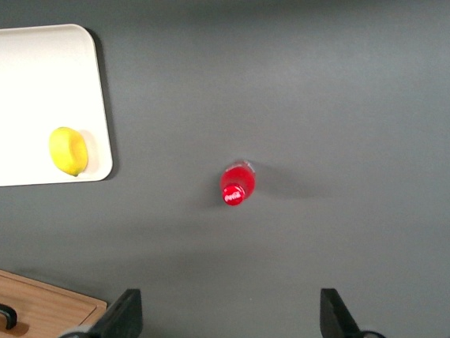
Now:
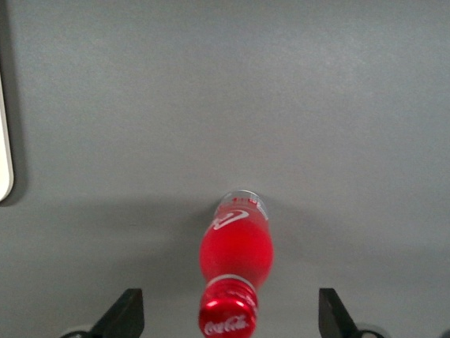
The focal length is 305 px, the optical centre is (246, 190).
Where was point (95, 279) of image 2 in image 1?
[159, 218]
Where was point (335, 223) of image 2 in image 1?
[294, 174]
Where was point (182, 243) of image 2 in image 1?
[208, 192]
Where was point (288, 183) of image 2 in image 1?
[265, 153]
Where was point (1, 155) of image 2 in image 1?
[105, 150]
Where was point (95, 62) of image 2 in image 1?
[154, 95]
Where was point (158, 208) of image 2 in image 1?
[193, 173]
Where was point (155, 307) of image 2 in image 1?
[195, 232]
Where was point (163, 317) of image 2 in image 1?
[200, 238]
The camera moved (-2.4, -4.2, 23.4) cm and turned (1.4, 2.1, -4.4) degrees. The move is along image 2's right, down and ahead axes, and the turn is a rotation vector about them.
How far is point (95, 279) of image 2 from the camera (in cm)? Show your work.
In image 1: (159, 218)
Lens distortion: small
With the camera's turn undone = (159, 218) rotated by (-1.4, -2.1, 4.4) degrees = (144, 219)
Shift in y = 219 - 279 = -60 px
Pixels from centre = 219 - 190 = 29 px
Depth = (focal length · move down - pixels from centre · move ahead) / shift = (305 · (-4.2) - 29 · 23.4) / (-60) = (-1281 - 678.6) / (-60) = -1959.6 / (-60) = 32.7 cm
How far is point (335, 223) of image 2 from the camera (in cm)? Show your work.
In image 1: (294, 174)
Lens distortion: small
With the camera's turn undone = (294, 174) rotated by (-1.4, -2.1, 4.4) degrees = (283, 185)
Shift in x = 283 - 335 = -52 px
Pixels from centre = 283 - 246 = 37 px
Depth = (focal length · move right - pixels from centre · move ahead) / shift = (305 · (-2.4) - 37 · 23.4) / (-52) = (-732 - 865.8) / (-52) = -1597.8 / (-52) = 30.7 cm
